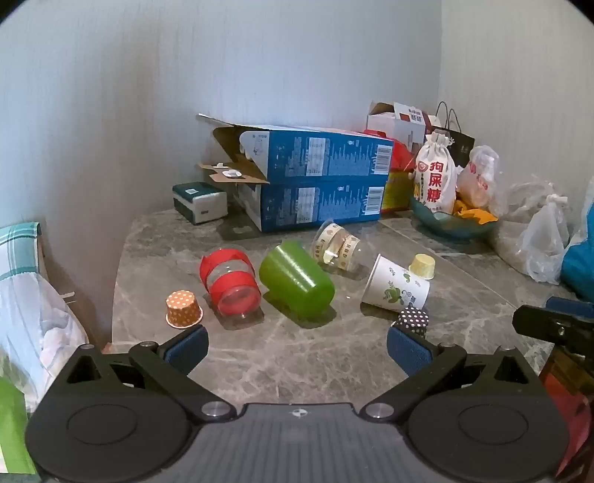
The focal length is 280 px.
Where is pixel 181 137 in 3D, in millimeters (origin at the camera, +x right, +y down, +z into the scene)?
(-290, -315, 602)

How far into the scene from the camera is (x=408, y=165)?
26.59 inches

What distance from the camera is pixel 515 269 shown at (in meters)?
0.493

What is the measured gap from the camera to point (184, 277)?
0.406 meters

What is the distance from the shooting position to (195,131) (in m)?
0.613

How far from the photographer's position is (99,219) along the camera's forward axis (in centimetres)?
58.5

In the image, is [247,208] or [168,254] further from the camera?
[247,208]

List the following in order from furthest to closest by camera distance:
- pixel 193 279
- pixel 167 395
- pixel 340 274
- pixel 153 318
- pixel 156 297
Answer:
pixel 340 274, pixel 193 279, pixel 156 297, pixel 153 318, pixel 167 395

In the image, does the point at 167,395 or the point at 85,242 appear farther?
the point at 85,242

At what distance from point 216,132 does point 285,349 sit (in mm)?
578

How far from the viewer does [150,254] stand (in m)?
0.460

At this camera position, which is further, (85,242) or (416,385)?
(85,242)

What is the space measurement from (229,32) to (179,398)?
783 millimetres

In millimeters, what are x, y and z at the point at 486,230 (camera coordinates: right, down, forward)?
(445, -76, 535)

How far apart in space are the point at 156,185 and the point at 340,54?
26.37 inches

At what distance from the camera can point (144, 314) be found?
32.5cm

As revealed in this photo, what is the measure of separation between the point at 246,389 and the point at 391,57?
105.8cm

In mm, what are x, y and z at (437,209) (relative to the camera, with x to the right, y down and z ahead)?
(317, -119, 557)

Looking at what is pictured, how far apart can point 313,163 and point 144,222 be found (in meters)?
0.415

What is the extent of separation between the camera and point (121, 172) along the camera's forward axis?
564mm

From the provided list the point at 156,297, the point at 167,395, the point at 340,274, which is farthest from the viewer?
the point at 340,274

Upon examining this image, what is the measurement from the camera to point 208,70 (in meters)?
0.544

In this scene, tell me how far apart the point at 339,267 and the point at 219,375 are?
26.8 centimetres
